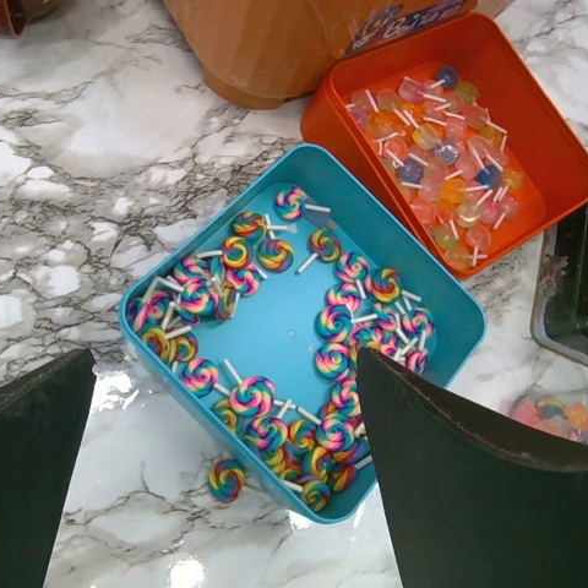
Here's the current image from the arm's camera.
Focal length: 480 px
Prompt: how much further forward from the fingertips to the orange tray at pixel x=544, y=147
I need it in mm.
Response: For the fingertips to be even with the orange tray at pixel x=544, y=147, the arm must advance 287 mm.

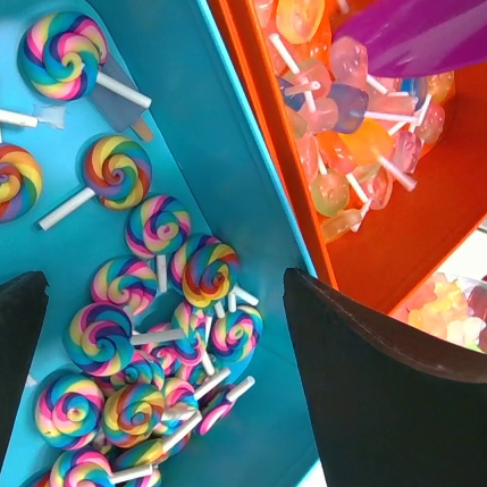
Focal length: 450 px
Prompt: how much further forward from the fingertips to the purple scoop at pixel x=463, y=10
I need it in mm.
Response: For the fingertips to be even with the purple scoop at pixel x=463, y=10, the arm must advance 86 mm.

